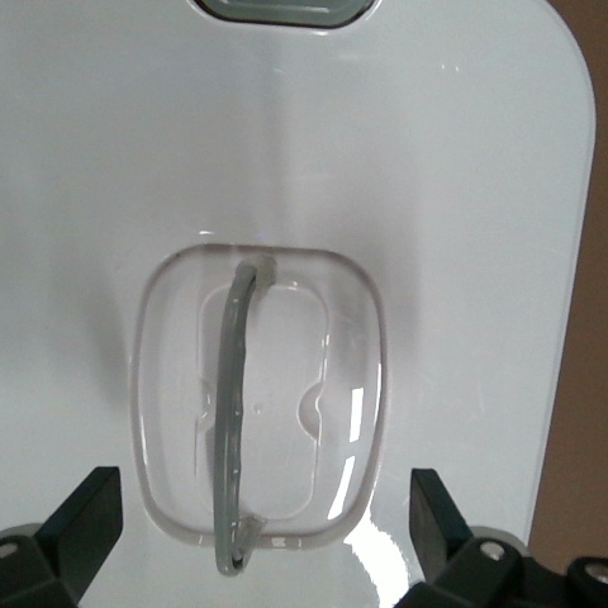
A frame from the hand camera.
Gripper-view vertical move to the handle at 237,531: down
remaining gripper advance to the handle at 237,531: 1.1 inches
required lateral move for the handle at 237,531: left
